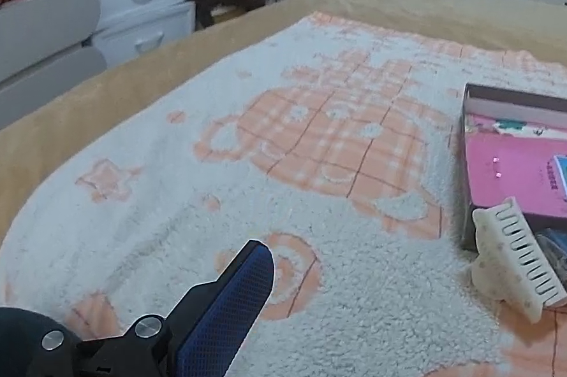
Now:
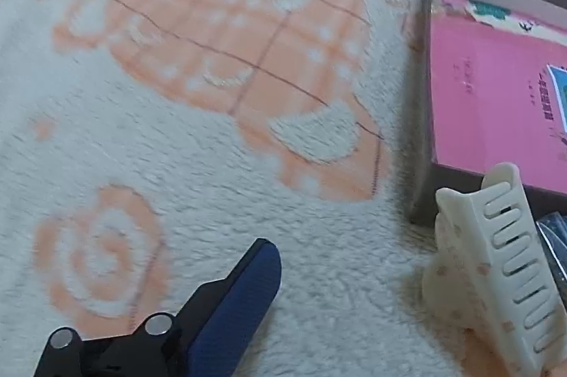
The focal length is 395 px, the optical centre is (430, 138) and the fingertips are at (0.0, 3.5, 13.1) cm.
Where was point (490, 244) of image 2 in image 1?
[502, 233]
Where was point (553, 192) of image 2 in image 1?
[547, 215]
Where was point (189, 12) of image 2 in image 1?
[301, 139]
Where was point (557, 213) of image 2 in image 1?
[549, 228]
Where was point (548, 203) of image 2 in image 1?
[544, 223]
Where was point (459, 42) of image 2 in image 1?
[488, 148]
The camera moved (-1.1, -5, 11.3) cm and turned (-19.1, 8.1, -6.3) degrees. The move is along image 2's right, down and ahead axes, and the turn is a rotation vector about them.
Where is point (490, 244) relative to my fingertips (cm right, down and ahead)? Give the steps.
Same point in image 1: (502, 233)
Lens distortion: small
With the camera's turn undone = (502, 233) rotated by (19.1, -8.1, 6.3) degrees = (441, 103)
Disparity in y = 103 - 244 = -141 px
Pixels from centre = 103 - 138 = -35 px
Depth = (focal length * move down - pixels from centre * move ahead) / disparity = (395 * (-5) - (-35) * 11.3) / (-141) = (-1975 - (-395.5)) / (-141) = -1579.5 / (-141) = 11.2 cm
Right of the camera = (x - centre x) * depth / focal length = (490 - 430) * 11.2 / 395 = 1.7 cm
Down from the camera = (y - centre y) * depth / focal length = (244 - 138) * 11.2 / 395 = 3.0 cm
From the fingertips = (right, down, depth) - fingertips = (1.7, 3.0, 11.2) - (0.0, 3.5, 13.1) = (1.7, -0.5, -1.9) cm
Between the fingers? yes
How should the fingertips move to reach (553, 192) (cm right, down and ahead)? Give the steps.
Same point in image 1: (547, 215)
Lens distortion: small
With the camera's turn undone = (547, 215) rotated by (19.1, -8.1, 6.3) degrees = (485, 91)
Disparity in y = 91 - 192 = -101 px
Pixels from centre = 91 - 138 = -47 px
Depth = (focal length * move down - pixels from centre * move ahead) / disparity = (395 * (-5) - (-47) * 11.3) / (-101) = (-1975 - (-531.1)) / (-101) = -1443.9 / (-101) = 14.3 cm
Right of the camera: about 4.7 cm
Down from the camera: about 2.0 cm
From the fingertips = (right, down, depth) - fingertips = (4.7, 2.0, 14.3) - (0.0, 3.5, 13.1) = (4.7, -1.5, 1.2) cm
Between the fingers? no
